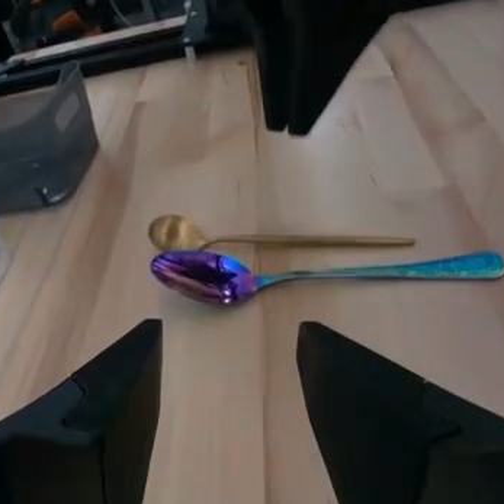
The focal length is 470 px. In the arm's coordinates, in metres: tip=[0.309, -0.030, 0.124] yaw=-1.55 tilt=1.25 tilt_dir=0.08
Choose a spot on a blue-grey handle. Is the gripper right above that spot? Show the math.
Blue-grey handle: at (478, 266)
Spot straight below the gripper: below the image
Error right in the image ≈ 0.132 m
Error up in the image ≈ 0.136 m
Image right, in the arm's axes = (cos(yaw), sin(yaw)) = (cos(-1.55), sin(-1.55)) = (0.021, -1.000)
Image up, in the arm's axes = (-sin(yaw), cos(yaw)) = (1.000, 0.021)
Move = error right × image right + error up × image up = 0.132 × (0.021, -1.000) + 0.136 × (1.000, 0.021) = (0.139, -0.129) m
Target = tip + move = (0.309, -0.030) + (0.139, -0.129) = (0.448, -0.159) m
Distance to move = √(0.139² + (-0.129)²) = 0.190 m
Lined up (within 0.02 m)? 0.190 ≥ 0.02, so no
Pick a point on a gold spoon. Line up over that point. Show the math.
Gold spoon: at (175, 234)
Spot straight below the gripper: below the image
Error right in the image ≈ -0.047 m
Error up in the image ≈ 0.199 m
Image right, in the arm's axes = (cos(yaw), sin(yaw)) = (cos(-1.55), sin(-1.55)) = (0.021, -1.000)
Image up, in the arm's axes = (-sin(yaw), cos(yaw)) = (1.000, 0.021)
Move = error right × image right + error up × image up = -0.047 × (0.021, -1.000) + 0.199 × (1.000, 0.021) = (0.198, 0.051) m
Target = tip + move = (0.309, -0.030) + (0.198, 0.051) = (0.507, 0.021) m
Distance to move = √(0.198² + 0.051²) = 0.204 m
Lined up before moving (within 0.02 m)? 0.204 ≥ 0.02, so no
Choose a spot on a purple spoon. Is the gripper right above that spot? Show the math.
Purple spoon: at (201, 273)
Spot straight below the gripper: below the image
Error right in the image ≈ -0.028 m
Error up in the image ≈ 0.148 m
Image right, in the arm's axes = (cos(yaw), sin(yaw)) = (cos(-1.55), sin(-1.55)) = (0.021, -1.000)
Image up, in the arm's axes = (-sin(yaw), cos(yaw)) = (1.000, 0.021)
Move = error right × image right + error up × image up = -0.028 × (0.021, -1.000) + 0.148 × (1.000, 0.021) = (0.147, 0.031) m
Target = tip + move = (0.309, -0.030) + (0.147, 0.031) = (0.456, 0.001) m
Distance to move = √(0.147² + 0.031²) = 0.150 m
Lined up (within 0.02 m)? 0.150 ≥ 0.02, so no
